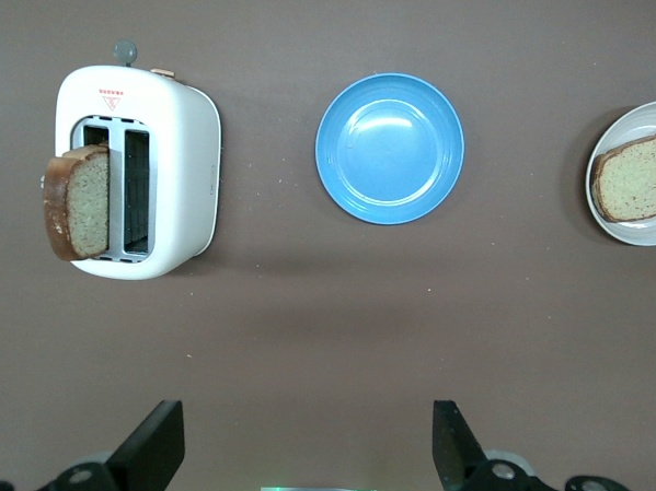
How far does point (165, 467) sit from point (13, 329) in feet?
2.198

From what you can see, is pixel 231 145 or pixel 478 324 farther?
pixel 478 324

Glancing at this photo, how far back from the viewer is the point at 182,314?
0.642 m

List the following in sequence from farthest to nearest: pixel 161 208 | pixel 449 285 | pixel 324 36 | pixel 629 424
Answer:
1. pixel 629 424
2. pixel 449 285
3. pixel 324 36
4. pixel 161 208

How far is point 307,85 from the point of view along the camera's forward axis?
0.573 meters

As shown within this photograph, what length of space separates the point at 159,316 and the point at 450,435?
59.8 cm

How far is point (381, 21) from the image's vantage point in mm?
555

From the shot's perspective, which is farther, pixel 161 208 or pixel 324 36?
pixel 324 36

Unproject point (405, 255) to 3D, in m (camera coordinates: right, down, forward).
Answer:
(0.114, 0.015, 0.620)

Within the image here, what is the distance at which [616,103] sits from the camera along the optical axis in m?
0.573

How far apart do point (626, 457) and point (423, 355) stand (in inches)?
15.58

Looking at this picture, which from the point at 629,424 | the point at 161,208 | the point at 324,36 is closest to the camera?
the point at 161,208

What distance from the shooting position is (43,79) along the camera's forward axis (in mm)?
575

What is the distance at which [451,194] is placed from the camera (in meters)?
0.601

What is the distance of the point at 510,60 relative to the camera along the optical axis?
0.564m

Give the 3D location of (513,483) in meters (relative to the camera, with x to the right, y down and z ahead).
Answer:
(0.043, 0.056, 0.097)

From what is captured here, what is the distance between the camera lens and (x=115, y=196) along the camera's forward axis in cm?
44.8

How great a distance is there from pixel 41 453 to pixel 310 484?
17.47 inches

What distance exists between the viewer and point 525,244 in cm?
61.5

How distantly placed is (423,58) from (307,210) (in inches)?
10.17

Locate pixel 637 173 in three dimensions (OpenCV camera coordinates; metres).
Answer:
(0.426, -0.099, 0.570)

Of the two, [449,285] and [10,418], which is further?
[10,418]

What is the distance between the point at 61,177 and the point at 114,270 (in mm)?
123
